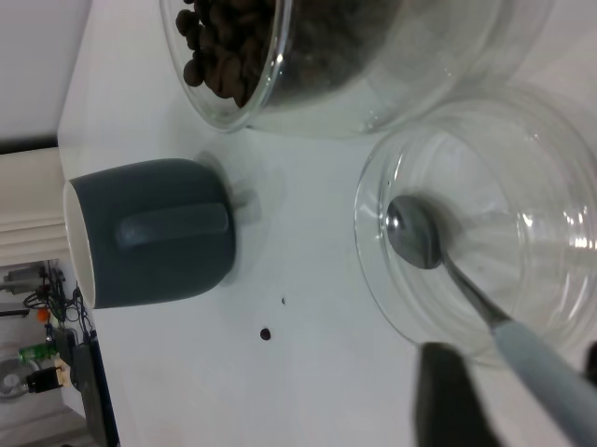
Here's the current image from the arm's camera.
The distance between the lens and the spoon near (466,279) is 19.5 cm.
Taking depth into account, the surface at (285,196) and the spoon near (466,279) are 12.3 cm apart.
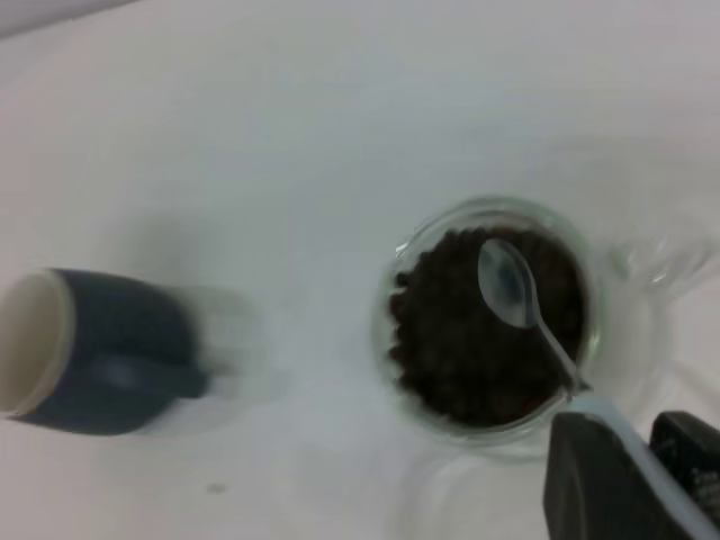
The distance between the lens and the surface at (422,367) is 25.4 cm.
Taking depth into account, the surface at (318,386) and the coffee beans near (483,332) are 13.4 cm apart.
